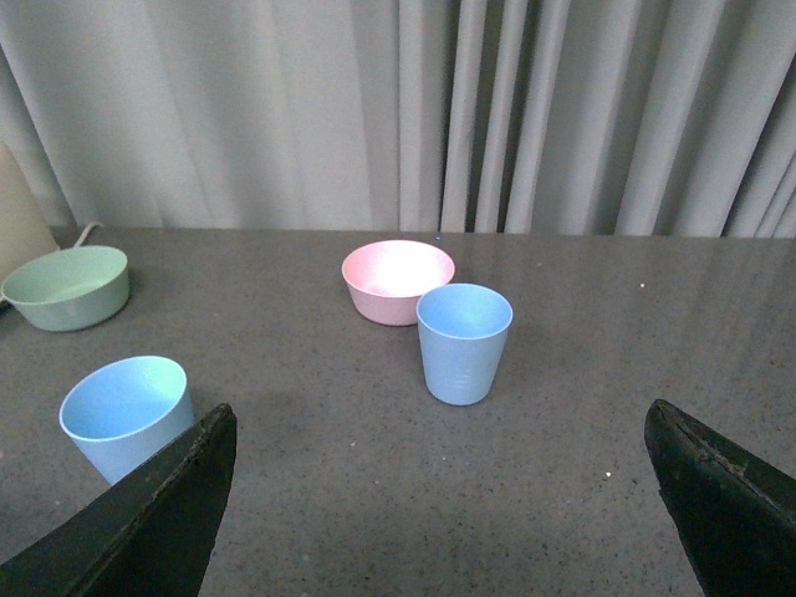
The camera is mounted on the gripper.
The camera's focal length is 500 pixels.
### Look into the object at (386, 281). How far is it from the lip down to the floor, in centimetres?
4.3

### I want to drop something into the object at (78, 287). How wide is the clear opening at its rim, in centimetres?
11.2

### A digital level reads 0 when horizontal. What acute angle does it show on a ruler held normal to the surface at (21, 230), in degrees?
1

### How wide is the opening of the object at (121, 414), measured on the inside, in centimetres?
7.0

